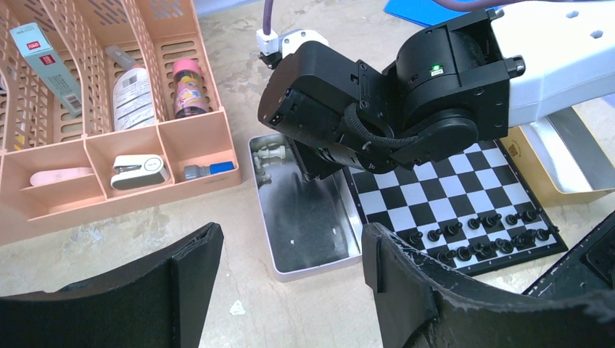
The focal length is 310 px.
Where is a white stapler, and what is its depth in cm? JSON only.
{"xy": [141, 170], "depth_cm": 38.2}
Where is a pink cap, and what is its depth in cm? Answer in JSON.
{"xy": [184, 64], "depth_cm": 48.6}
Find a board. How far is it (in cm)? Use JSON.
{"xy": [471, 186], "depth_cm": 46.0}
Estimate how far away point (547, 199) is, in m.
0.45
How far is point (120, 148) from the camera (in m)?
0.39
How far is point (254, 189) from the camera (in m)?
0.44
